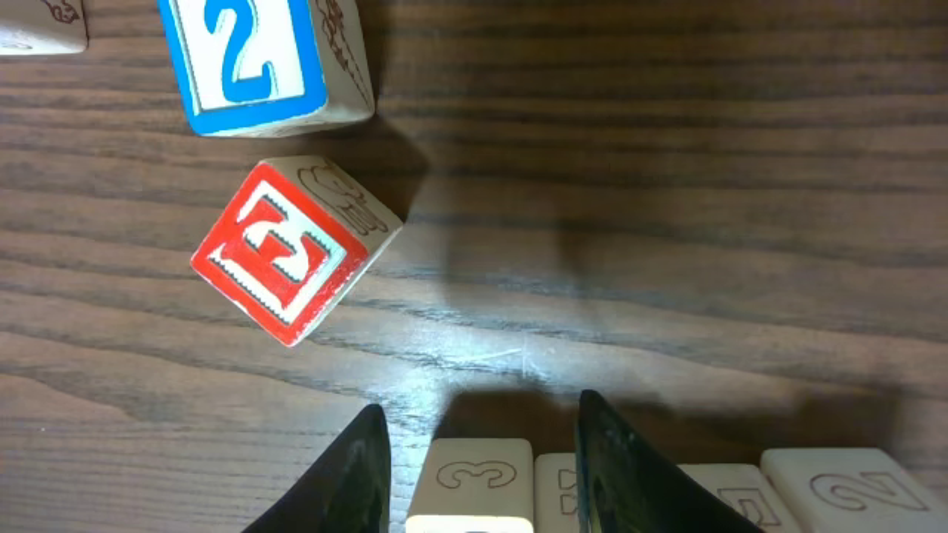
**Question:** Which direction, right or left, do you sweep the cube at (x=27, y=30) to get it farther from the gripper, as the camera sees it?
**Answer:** Left

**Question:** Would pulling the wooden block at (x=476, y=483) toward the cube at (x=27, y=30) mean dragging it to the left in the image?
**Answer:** Yes

